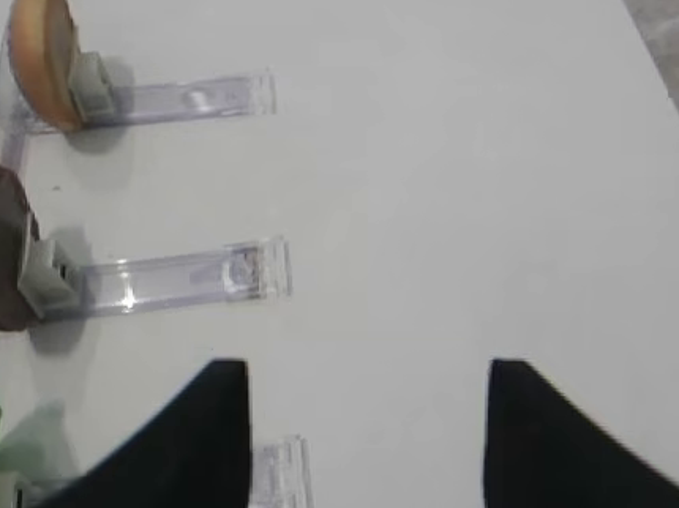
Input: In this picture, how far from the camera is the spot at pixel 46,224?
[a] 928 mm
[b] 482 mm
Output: [b]
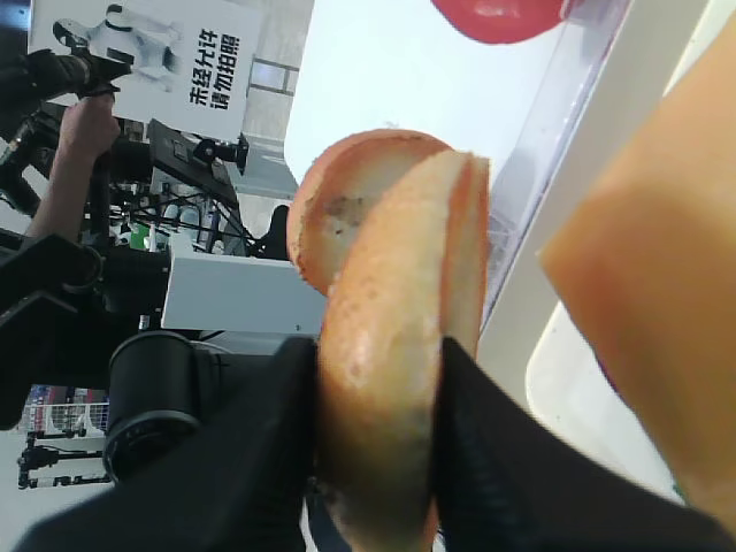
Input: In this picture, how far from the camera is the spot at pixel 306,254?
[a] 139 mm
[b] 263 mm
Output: [b]
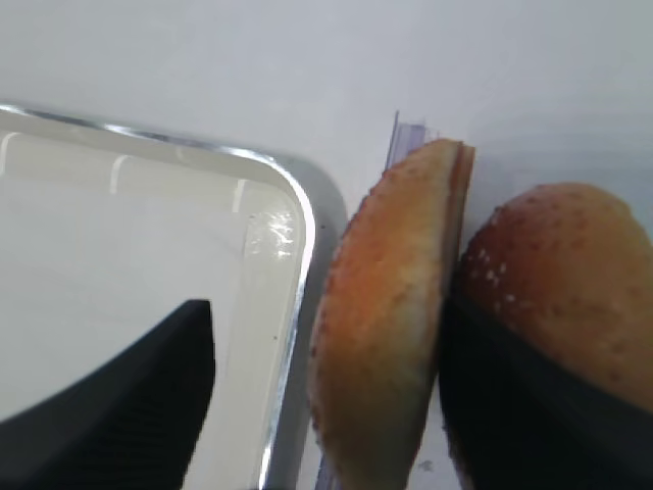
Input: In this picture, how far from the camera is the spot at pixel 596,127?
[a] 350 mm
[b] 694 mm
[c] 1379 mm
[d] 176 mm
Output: [d]
